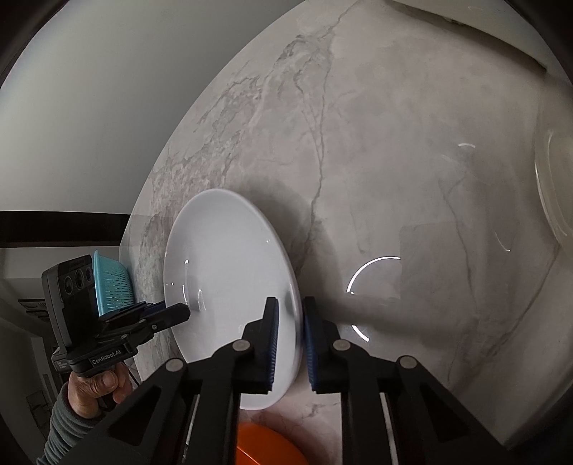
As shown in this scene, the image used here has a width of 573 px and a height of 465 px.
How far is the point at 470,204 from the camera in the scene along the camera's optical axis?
0.076 m

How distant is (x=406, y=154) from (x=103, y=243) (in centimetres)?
242.7

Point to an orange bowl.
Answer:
(268, 444)

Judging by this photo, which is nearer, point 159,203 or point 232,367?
point 232,367

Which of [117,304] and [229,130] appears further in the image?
[117,304]

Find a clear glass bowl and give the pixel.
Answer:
(555, 200)

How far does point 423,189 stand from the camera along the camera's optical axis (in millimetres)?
91

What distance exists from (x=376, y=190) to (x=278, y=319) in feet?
0.277

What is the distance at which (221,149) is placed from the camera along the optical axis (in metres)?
0.188

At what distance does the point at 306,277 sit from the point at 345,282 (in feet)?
0.085

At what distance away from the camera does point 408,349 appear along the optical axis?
95mm

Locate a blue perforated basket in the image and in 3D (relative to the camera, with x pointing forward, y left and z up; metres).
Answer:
[110,287], at (0.334, 0.361, -0.081)

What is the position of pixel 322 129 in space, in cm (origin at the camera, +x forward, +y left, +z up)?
(12.4, -2.2, 7.6)

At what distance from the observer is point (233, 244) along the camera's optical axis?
158 mm

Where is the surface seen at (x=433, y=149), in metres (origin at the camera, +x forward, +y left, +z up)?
(0.085, -0.074, 0.050)

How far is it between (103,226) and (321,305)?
12.745 feet

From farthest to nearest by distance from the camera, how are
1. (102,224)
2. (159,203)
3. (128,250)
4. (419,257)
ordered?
(102,224)
(128,250)
(159,203)
(419,257)

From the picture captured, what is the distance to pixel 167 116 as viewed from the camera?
58.4 cm

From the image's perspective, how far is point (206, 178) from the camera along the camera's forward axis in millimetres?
202

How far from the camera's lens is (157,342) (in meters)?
0.325
